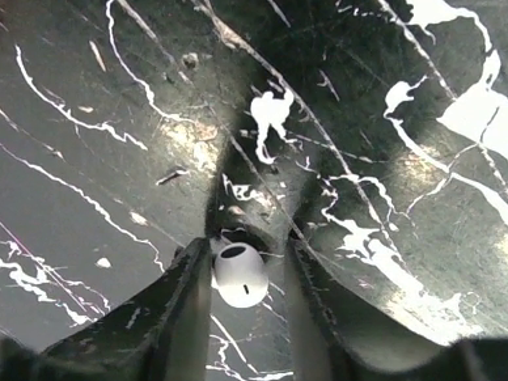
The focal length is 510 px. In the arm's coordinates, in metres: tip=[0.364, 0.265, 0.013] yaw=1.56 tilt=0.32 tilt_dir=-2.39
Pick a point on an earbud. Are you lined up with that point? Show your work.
Earbud: pixel (241, 278)
Going straight down, the gripper lands at: (245, 252)
Offset right in the image ≈ 0.000 m
Offset up in the image ≈ -0.006 m
Image right, in the arm's axes = (cos(yaw), sin(yaw)) = (cos(1.56), sin(1.56)) = (0.011, 1.000)
Image up, in the arm's axes = (-sin(yaw), cos(yaw)) = (-1.000, 0.011)
Move = offset right × image right + offset up × image up = 0.000 × (0.011, 1.000) + (-0.006) × (-1.000, 0.011) = (0.006, 0.000) m
Goal = tip + move = (0.364, 0.265) + (0.006, 0.000) = (0.370, 0.265) m
Distance to move = √(0.006² + 0.000²) = 0.006 m
Lined up (within 0.02 m)? 0.006 < 0.02, so yes
